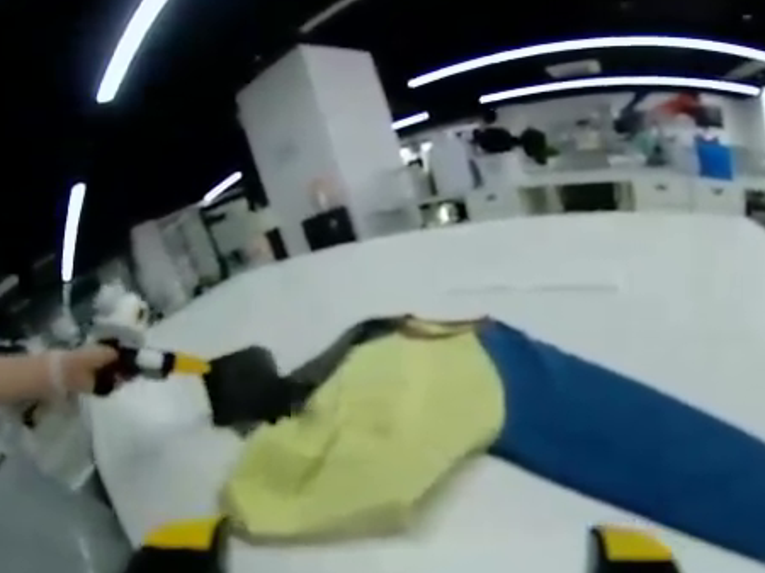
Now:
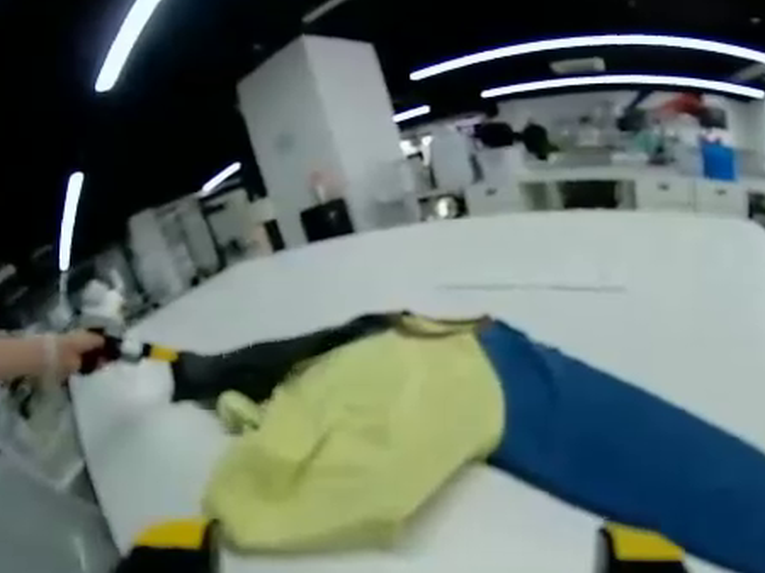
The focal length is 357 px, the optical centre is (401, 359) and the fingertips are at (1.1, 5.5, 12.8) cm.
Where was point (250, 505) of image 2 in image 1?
[263, 498]
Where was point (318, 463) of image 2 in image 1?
[329, 457]
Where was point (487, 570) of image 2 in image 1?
[491, 554]
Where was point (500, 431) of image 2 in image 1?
[501, 423]
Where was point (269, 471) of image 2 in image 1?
[281, 467]
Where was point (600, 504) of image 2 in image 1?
[599, 489]
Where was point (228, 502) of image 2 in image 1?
[241, 496]
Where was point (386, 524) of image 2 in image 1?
[394, 513]
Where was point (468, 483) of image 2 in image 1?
[472, 473]
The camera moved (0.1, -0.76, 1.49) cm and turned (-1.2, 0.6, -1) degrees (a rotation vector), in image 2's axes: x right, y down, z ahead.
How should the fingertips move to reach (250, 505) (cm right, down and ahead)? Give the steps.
Match in image 1: (263, 498)
Lens distortion: too large to triangulate
Depth by eye ≈ 25.0 cm
Right of the camera ≈ -12.0 cm
Down from the camera ≈ 11.7 cm
Offset = (right, down, depth) − fingertips = (-12.0, 11.7, 25.0) − (1.1, 5.5, 12.8) = (-13.1, 6.2, 12.2) cm
If I closed now, would that point be between the fingertips? no
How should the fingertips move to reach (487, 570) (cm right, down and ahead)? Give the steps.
Match in image 1: (491, 554)
Lens distortion: too large to triangulate
Depth by eye ≈ 17.7 cm
Right of the camera ≈ 5.0 cm
Down from the camera ≈ 12.3 cm
Offset = (right, down, depth) − fingertips = (5.0, 12.3, 17.7) − (1.1, 5.5, 12.8) = (3.9, 6.8, 4.9) cm
If I closed now, would that point be between the fingertips? no
